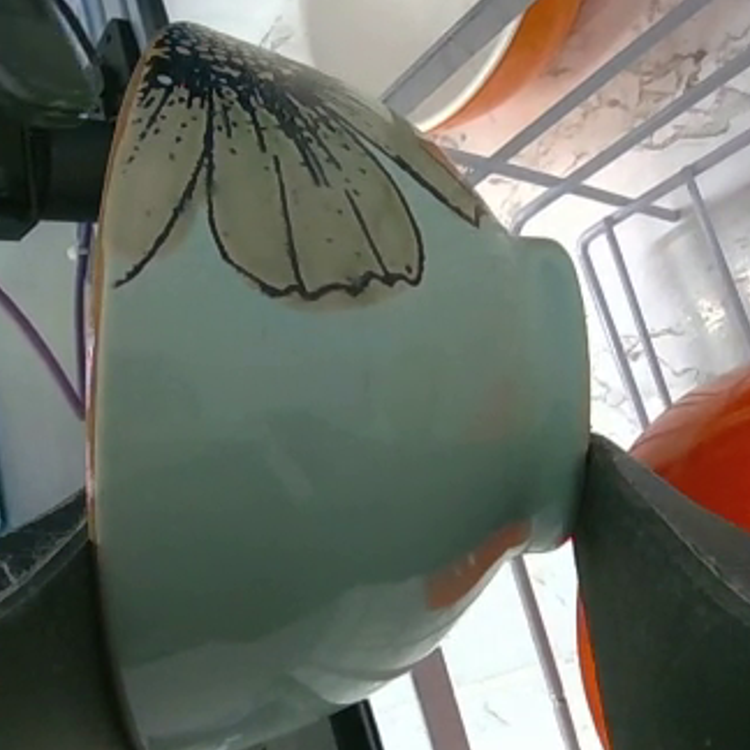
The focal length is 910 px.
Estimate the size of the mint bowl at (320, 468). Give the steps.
Real size ≈ 8.7 cm
Edge pixels: (330, 711), (347, 89)
Size in pixels = √((347 − 330)² + (711 − 89)²) = 622 px
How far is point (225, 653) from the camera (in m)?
0.106
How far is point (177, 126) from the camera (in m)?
0.110
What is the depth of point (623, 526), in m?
0.113
